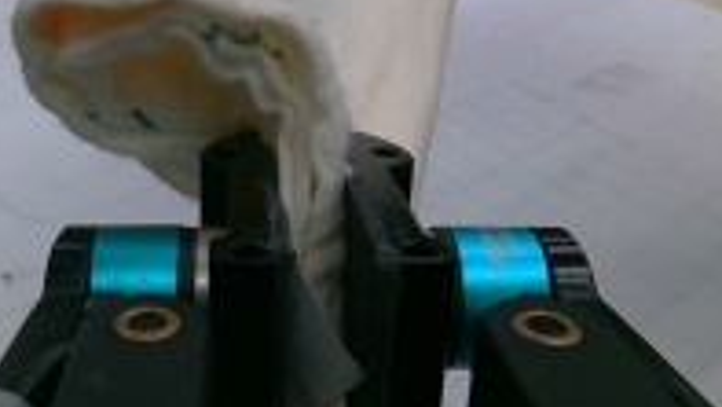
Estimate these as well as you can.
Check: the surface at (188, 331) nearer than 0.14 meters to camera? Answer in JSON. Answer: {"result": true}
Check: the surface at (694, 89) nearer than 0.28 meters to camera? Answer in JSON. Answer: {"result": false}
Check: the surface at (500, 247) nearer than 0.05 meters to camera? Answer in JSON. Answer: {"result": false}
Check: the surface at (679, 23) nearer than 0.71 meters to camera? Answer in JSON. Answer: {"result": true}
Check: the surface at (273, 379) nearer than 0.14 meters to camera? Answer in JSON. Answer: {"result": true}
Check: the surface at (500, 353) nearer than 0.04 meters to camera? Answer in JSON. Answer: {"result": false}
